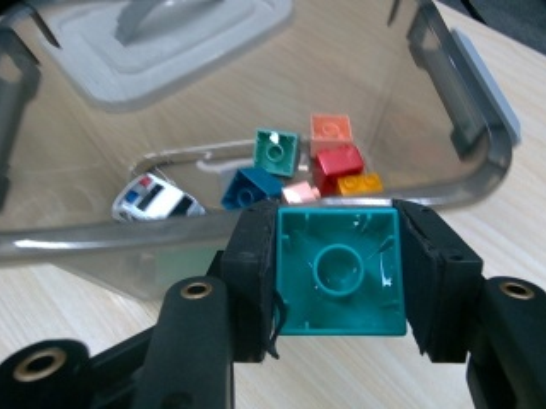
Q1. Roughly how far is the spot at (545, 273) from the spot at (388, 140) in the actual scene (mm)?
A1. About 152 mm, straight-line.

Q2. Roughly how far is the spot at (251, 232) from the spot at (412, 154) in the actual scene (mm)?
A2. About 181 mm, straight-line.

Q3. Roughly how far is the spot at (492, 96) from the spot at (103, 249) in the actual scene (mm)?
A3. About 200 mm, straight-line.

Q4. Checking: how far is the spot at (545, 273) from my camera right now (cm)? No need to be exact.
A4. Roughly 26 cm.

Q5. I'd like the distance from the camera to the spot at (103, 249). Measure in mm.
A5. 137 mm.

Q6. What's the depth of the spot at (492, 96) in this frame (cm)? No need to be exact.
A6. The camera is 19 cm from the spot at (492, 96).

